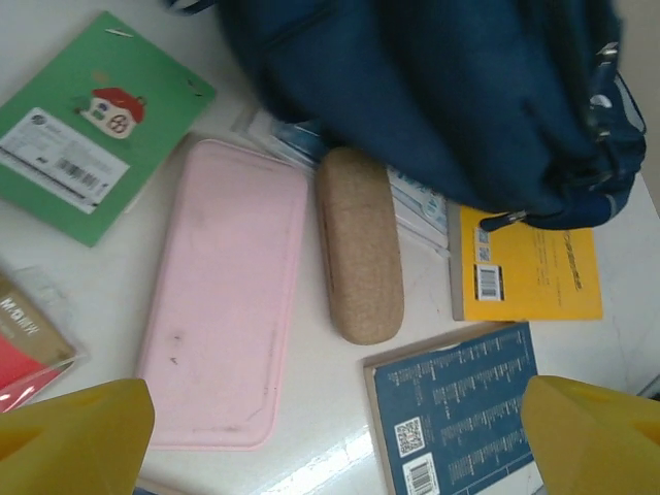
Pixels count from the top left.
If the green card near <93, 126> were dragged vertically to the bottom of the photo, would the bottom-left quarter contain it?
yes
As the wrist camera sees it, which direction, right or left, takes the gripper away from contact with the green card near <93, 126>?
right
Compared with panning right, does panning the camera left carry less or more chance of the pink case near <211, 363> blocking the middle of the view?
more
